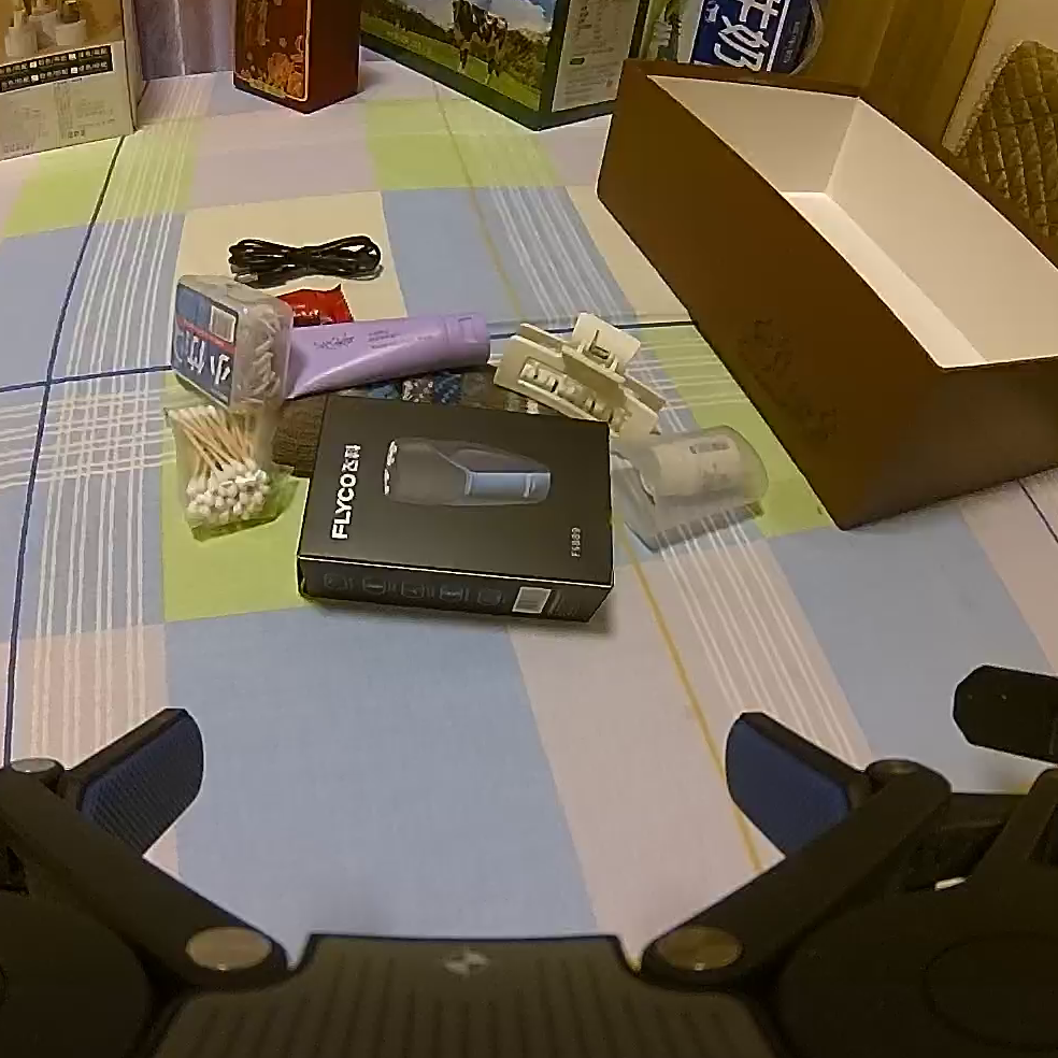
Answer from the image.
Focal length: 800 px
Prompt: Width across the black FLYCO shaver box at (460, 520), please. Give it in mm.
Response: 87 mm

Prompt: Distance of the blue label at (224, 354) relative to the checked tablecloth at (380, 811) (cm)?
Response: 22.4 cm

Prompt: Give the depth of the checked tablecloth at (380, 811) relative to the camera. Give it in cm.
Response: 28.7 cm

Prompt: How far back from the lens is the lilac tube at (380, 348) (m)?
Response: 0.398 m

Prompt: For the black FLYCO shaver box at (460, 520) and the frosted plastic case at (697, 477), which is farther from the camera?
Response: the frosted plastic case

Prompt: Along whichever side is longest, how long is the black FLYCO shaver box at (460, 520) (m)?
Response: 0.122 m

